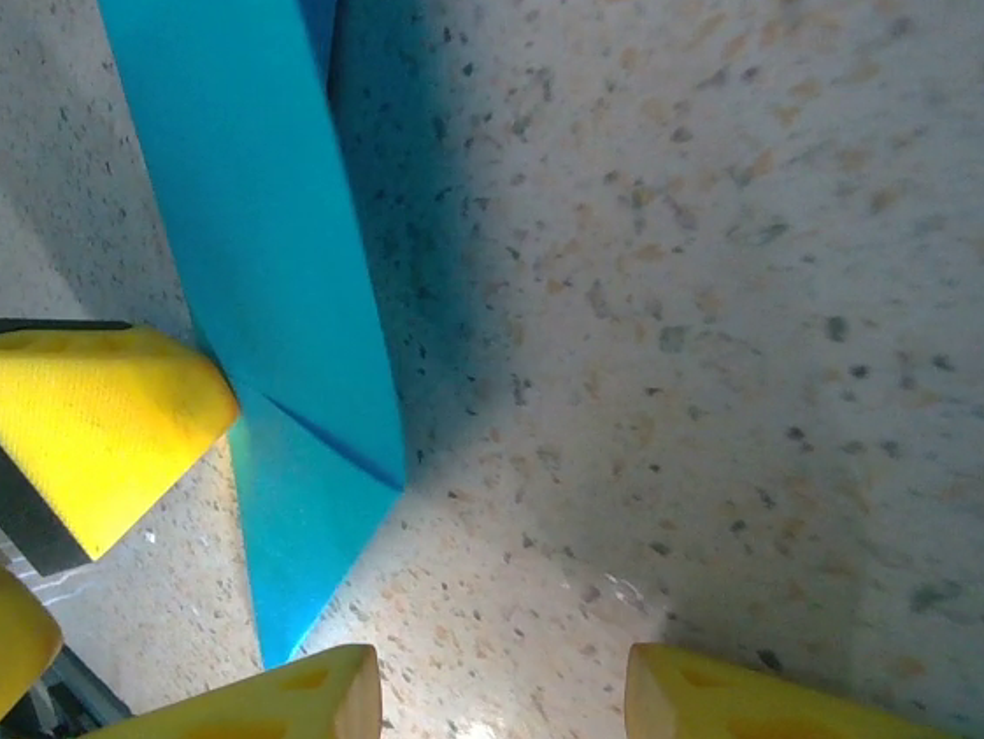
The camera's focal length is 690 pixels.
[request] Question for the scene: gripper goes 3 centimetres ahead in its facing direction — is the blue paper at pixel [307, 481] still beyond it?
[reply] Yes.
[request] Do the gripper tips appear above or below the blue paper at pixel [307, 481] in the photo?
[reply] Below.
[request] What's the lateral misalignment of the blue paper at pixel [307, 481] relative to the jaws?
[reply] Left by 4 centimetres.
